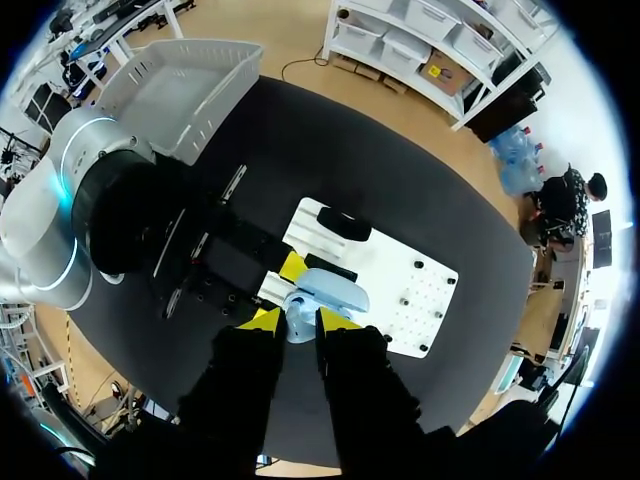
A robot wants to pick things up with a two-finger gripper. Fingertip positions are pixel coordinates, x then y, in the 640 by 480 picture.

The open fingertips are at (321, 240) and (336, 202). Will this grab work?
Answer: Yes

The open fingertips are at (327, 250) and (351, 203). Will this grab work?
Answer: Yes

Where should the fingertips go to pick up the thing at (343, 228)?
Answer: [[332, 243], [346, 211]]

